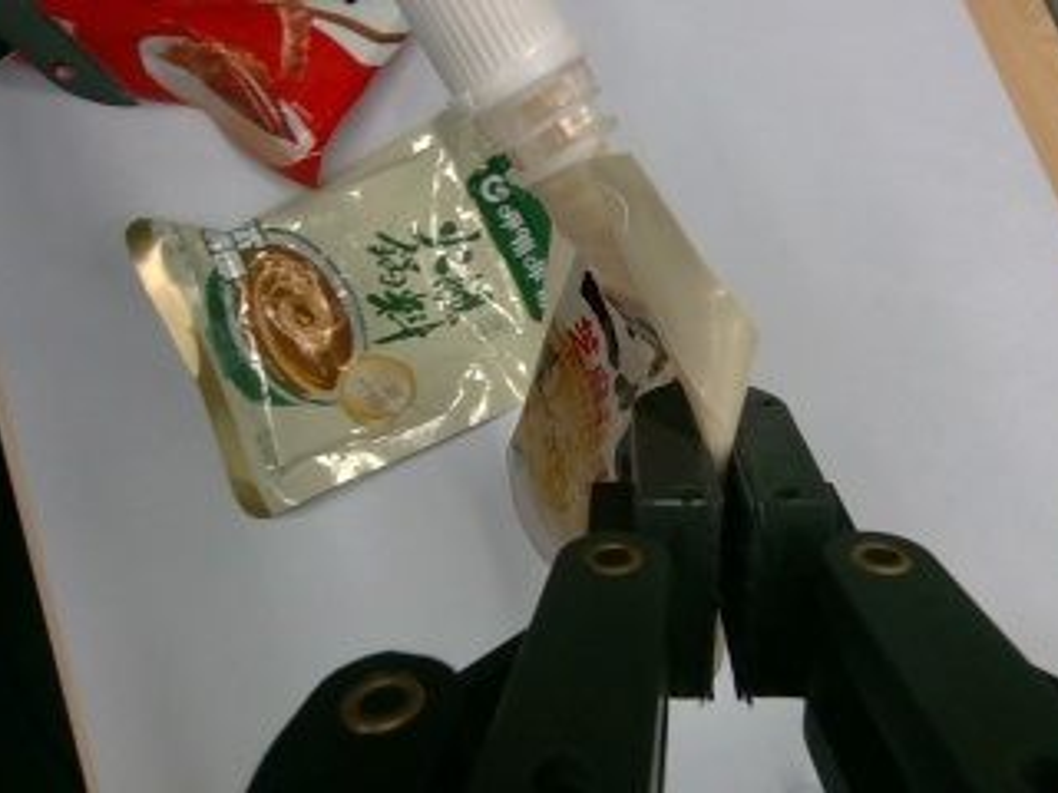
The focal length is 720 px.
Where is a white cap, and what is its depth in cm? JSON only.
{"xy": [497, 41], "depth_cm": 8.5}
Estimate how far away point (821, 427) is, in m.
0.33
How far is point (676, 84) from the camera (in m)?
0.35
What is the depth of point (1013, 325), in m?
0.37
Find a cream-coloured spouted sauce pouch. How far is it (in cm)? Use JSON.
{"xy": [352, 308], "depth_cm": 27.7}
